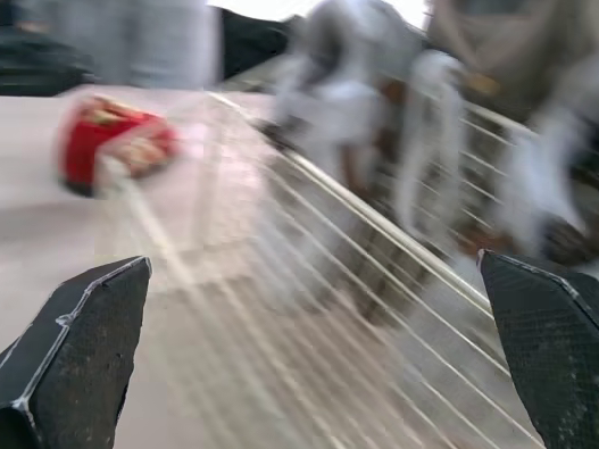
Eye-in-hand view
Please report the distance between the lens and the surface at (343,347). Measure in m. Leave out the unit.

0.315

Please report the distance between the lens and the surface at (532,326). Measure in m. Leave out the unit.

0.083

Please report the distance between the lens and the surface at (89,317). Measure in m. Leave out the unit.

0.069

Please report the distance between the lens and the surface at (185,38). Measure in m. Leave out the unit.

0.784

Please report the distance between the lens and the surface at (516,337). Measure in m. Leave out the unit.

0.088

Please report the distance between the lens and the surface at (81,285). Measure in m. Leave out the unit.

0.073

